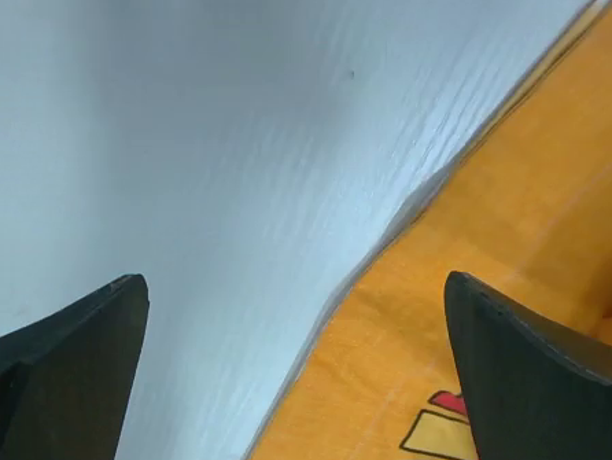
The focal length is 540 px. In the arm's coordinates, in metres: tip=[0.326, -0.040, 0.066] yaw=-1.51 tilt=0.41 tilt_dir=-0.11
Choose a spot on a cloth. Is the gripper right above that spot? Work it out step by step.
Cloth: pixel (583, 206)
Spot straight below the gripper: (284, 196)
Offset right in the picture ≈ 0.117 m
Offset up in the picture ≈ -0.007 m
Picture right, in the arm's axes = (cos(yaw), sin(yaw)) = (cos(-1.51), sin(-1.51)) = (0.061, -0.998)
Picture up, in the arm's axes = (-sin(yaw), cos(yaw)) = (0.998, 0.061)
Move = offset right × picture right + offset up × picture up = 0.117 × (0.061, -0.998) + (-0.007) × (0.998, 0.061) = (0.000, -0.117) m
New position = tip + move = (0.326, -0.040) + (0.000, -0.117) = (0.326, -0.157) m
Distance to move = √(0.000² + (-0.117)²) = 0.117 m
Lined up (within 0.02 m)? 0.117 ≥ 0.02, so no
